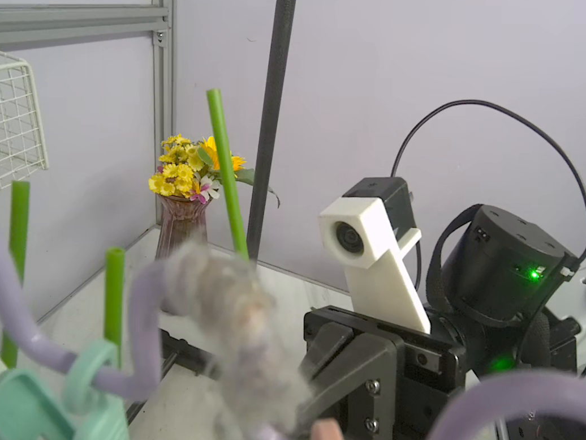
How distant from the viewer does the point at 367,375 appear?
0.19 meters

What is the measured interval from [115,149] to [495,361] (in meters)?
0.66

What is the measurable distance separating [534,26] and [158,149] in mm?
691

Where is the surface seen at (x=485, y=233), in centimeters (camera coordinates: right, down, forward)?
(12.6, 0.9, 24.9)

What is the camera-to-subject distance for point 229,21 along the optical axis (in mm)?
690

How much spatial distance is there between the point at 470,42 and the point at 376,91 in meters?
0.15

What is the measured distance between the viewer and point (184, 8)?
2.303 ft

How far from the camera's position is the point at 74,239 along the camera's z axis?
0.64 m

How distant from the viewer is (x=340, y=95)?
68.5 cm

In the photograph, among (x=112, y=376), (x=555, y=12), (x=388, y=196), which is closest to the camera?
(x=112, y=376)

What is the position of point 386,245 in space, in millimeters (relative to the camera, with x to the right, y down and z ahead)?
(49, 13, 200)

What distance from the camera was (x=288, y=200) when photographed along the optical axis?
796 mm

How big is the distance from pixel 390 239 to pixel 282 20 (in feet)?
0.71

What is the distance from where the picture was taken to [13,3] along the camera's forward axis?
17.86 inches

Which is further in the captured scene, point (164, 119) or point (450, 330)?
point (164, 119)

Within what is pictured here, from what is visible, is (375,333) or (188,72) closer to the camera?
(375,333)

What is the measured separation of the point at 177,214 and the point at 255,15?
0.35 meters

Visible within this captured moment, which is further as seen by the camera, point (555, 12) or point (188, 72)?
point (188, 72)

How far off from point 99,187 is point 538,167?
74.7cm

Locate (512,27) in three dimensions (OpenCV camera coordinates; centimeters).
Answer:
(32.2, -26.2, 57.9)

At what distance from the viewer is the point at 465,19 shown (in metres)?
0.59

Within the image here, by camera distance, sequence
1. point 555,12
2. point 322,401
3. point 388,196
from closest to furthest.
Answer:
point 322,401, point 388,196, point 555,12

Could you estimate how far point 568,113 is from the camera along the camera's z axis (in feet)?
1.97
